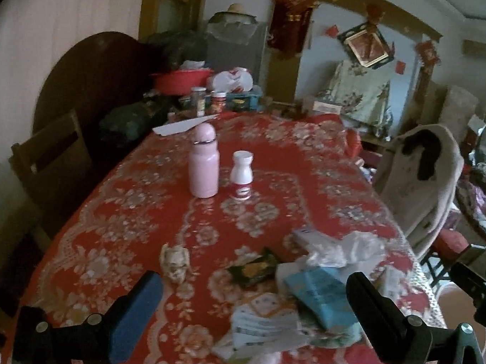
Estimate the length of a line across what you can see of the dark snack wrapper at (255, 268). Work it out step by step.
Physical span ~ 3.9 cm
Opposite edges: (251, 260), (262, 282)
Apparent span = sqrt((262 - 251)**2 + (282 - 260)**2) = 25 px
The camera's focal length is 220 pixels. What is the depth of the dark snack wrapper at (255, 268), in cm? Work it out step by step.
Distance = focal length * physical span / apparent span = 220 * 3.9 / 25 = 34.3 cm
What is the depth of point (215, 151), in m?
0.452
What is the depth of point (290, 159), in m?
0.721
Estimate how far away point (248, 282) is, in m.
0.327
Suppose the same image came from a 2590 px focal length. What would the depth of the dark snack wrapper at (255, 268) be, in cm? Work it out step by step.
Distance = focal length * physical span / apparent span = 2590 * 3.9 / 25 = 404.0 cm
